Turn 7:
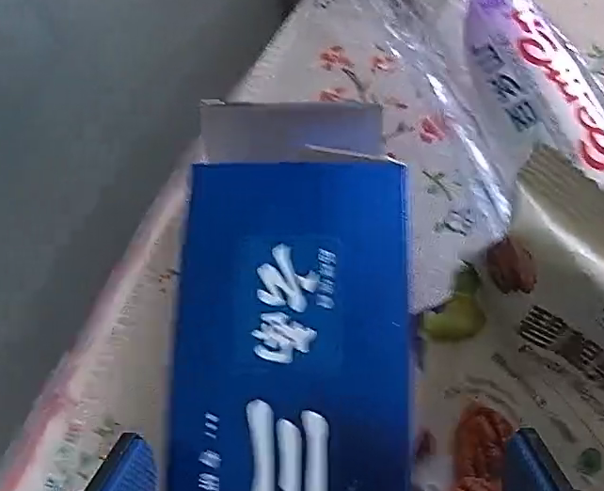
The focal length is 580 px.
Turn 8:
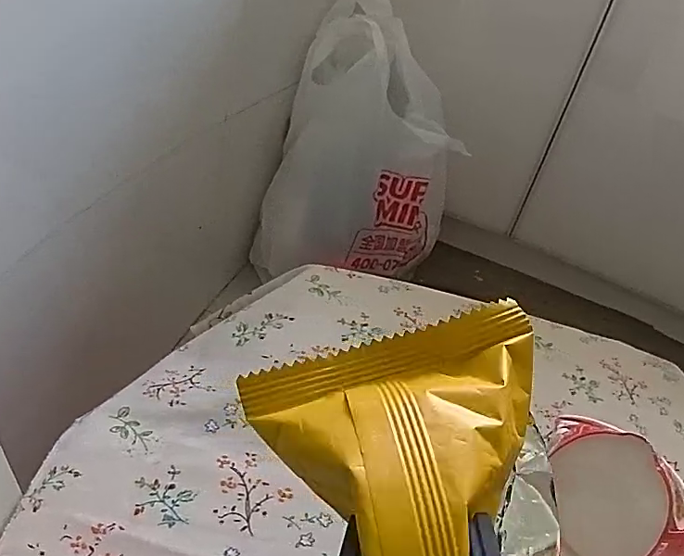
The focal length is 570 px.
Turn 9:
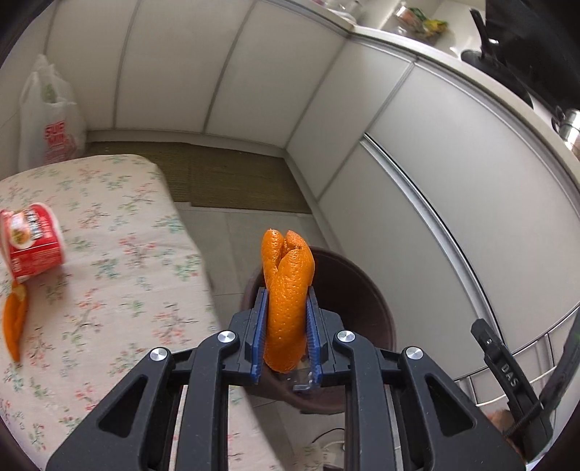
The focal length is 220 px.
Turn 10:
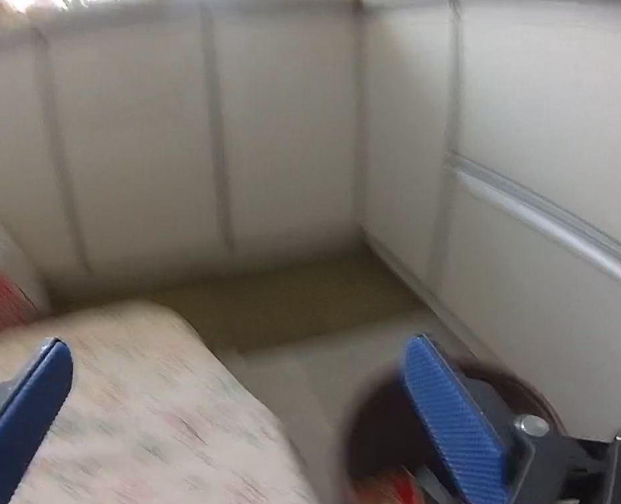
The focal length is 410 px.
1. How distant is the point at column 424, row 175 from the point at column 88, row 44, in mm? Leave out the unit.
824
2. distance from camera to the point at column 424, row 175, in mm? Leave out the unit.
877
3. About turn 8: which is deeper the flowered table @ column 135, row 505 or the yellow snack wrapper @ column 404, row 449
flowered table
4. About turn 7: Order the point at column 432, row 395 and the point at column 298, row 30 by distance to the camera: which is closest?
point at column 432, row 395
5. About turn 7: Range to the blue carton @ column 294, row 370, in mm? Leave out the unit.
124
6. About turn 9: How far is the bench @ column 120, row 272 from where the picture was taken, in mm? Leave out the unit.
228
